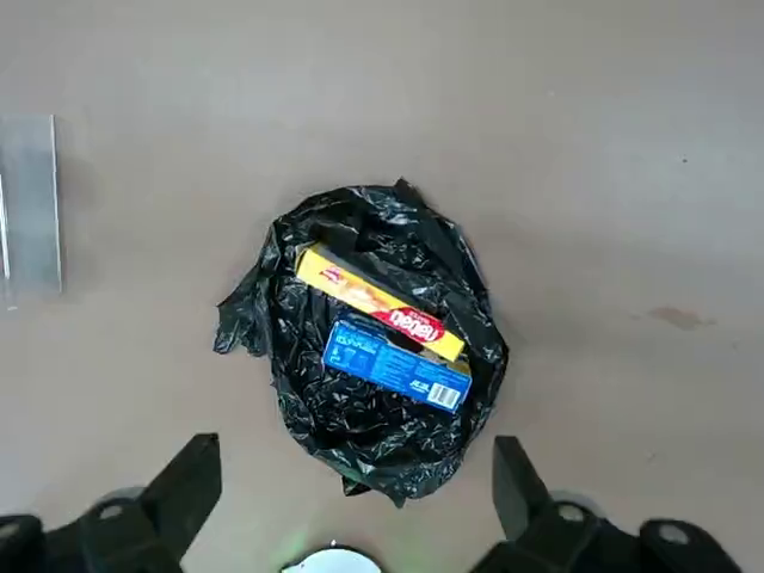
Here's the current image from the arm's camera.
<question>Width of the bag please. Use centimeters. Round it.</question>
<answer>36 centimetres</answer>
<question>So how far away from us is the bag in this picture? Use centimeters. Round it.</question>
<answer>59 centimetres</answer>
